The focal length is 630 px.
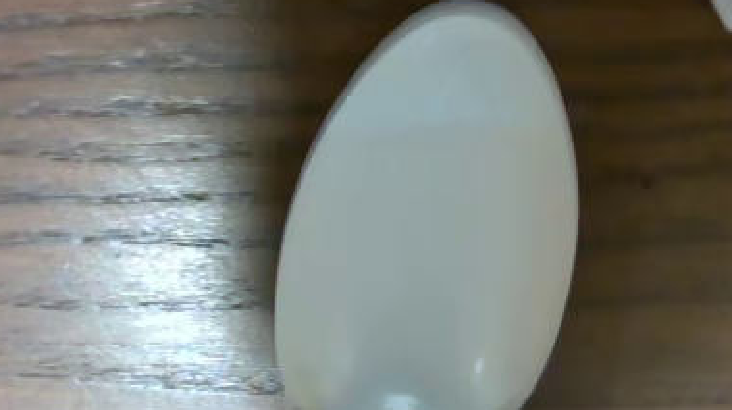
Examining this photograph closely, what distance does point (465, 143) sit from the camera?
7.0cm

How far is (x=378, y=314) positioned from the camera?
0.251 ft

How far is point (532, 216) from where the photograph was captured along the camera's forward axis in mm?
72

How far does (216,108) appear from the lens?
0.075 meters

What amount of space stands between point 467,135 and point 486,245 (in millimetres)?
13

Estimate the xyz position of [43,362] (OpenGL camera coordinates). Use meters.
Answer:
(-0.046, -0.023, -0.090)

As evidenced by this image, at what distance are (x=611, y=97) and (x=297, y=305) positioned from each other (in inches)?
1.76

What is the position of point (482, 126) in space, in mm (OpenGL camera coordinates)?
(13, 9, -69)

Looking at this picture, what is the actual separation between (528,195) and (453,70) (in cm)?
1.7

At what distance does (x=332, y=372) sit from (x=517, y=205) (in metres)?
0.032

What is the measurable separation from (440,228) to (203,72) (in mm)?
32

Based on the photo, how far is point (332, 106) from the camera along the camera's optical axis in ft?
0.241

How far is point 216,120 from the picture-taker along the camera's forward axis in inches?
2.96

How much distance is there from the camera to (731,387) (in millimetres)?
84

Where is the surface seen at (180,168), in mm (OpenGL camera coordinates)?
(-22, 4, -78)

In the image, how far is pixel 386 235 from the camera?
0.241 ft

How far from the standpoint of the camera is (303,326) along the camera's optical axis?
78mm
